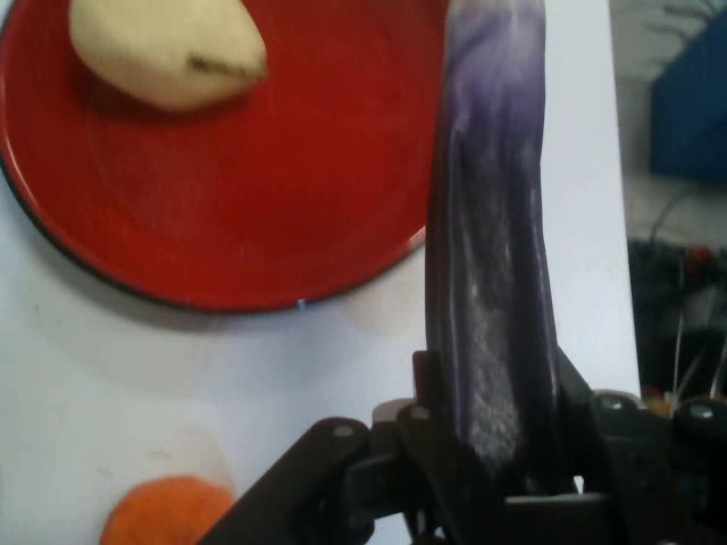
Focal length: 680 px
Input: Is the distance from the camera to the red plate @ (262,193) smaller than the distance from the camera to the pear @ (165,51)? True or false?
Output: False.
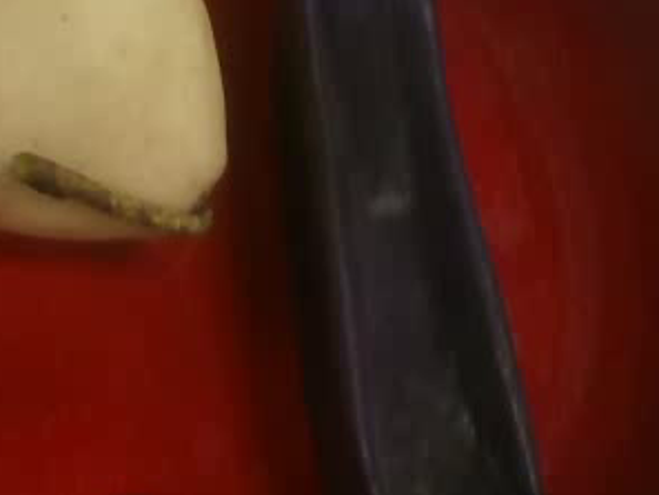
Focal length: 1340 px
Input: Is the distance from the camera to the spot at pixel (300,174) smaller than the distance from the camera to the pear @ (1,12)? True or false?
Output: False.
